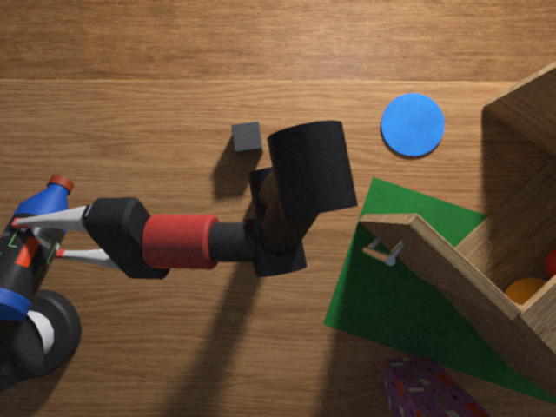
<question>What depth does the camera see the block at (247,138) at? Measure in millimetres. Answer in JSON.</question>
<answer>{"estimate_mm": 635}</answer>
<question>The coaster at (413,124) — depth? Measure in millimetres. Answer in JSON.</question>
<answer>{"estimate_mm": 669}</answer>
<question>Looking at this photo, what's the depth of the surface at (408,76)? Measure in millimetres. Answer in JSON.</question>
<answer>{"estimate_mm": 1426}</answer>
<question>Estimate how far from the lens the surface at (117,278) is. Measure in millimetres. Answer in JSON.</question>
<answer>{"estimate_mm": 677}</answer>
